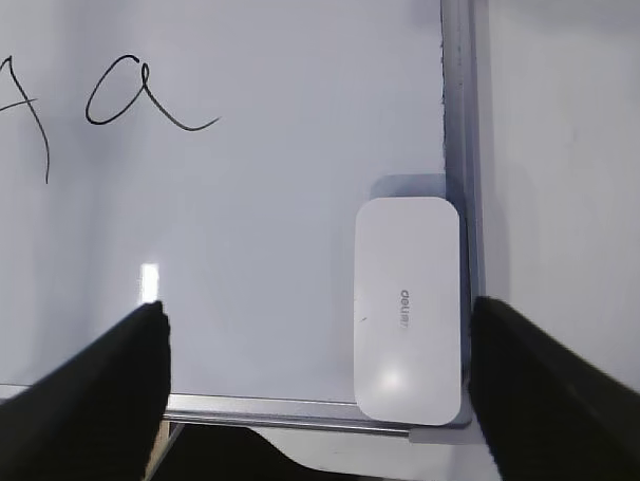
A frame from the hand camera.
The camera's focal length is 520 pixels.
Do you think the spot at column 96, row 32 or the white eraser at column 407, row 308 is closer to the camera? The white eraser at column 407, row 308, by the look of it.
Tell me how far it is between the spot at column 377, row 391 and the white eraser at column 407, row 308. Round it. That's roughly 5 cm.
The spot at column 593, row 236 closer than the spot at column 45, row 444? Yes or no? No
How far from the camera would you say the spot at column 177, row 230 is? Round it. Estimated at 38 cm.
is the spot at column 257, row 426 closer than 80 cm to the camera
Yes or no? Yes
From this vantage point, how far off is the spot at column 247, row 186? Round it. It's 36 cm away.
distance camera the spot at column 377, row 391
Round it. Maybe 30 cm.
